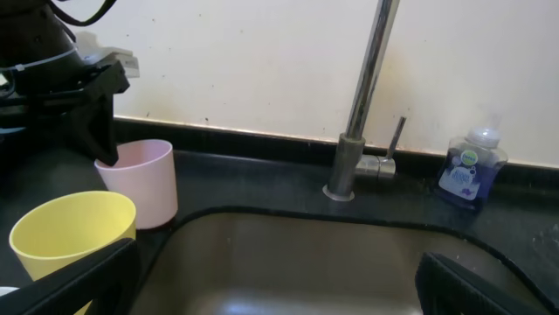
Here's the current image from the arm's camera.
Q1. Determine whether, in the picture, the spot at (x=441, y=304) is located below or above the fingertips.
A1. In the picture, the spot at (x=441, y=304) is below the fingertips.

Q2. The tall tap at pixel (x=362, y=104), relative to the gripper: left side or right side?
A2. I'd say right.

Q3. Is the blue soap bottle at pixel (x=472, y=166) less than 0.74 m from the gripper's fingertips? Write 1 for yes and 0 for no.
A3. 1

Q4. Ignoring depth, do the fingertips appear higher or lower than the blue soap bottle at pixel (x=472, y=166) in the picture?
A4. In the picture, the fingertips appear lower than the blue soap bottle at pixel (x=472, y=166).

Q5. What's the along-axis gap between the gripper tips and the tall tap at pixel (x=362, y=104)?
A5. The tall tap at pixel (x=362, y=104) is 26.2 cm ahead.

